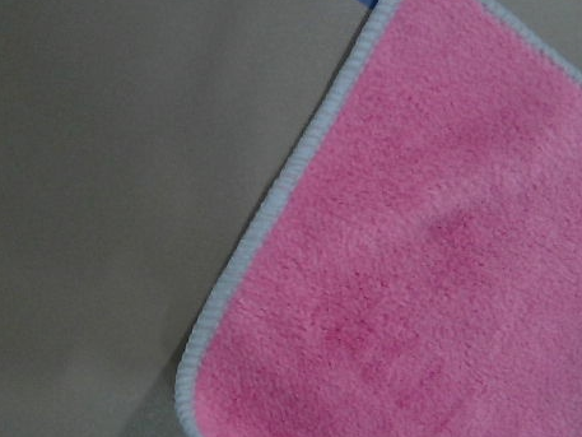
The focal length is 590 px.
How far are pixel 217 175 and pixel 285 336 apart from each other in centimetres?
5.7

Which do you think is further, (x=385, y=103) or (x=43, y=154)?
(x=385, y=103)

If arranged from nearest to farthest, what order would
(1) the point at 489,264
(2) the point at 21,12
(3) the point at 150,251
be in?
(2) the point at 21,12 < (3) the point at 150,251 < (1) the point at 489,264

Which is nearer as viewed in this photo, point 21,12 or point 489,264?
point 21,12

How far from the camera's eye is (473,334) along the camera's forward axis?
21.6 centimetres

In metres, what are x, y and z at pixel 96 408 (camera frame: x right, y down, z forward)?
(-0.057, 0.056, 0.173)

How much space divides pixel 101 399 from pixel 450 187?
131 millimetres

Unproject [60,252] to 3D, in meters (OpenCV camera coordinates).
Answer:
(-0.065, 0.010, 0.165)

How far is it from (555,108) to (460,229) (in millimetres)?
59

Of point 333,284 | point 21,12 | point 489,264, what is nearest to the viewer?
point 21,12

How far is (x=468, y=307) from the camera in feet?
0.70

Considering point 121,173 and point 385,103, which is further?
point 385,103

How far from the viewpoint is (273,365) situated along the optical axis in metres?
0.19

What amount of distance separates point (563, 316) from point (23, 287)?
0.633 feet

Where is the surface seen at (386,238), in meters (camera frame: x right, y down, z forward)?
(0.032, 0.007, 0.199)

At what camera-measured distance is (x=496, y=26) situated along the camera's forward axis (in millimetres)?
207

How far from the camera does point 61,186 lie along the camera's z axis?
0.16 m

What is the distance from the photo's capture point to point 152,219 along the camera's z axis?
0.17 meters

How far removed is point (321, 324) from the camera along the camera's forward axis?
0.20 meters

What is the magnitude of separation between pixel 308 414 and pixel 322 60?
0.377 feet

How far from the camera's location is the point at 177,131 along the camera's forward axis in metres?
0.17

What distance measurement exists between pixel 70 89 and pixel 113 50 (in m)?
0.02

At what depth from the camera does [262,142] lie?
0.18m
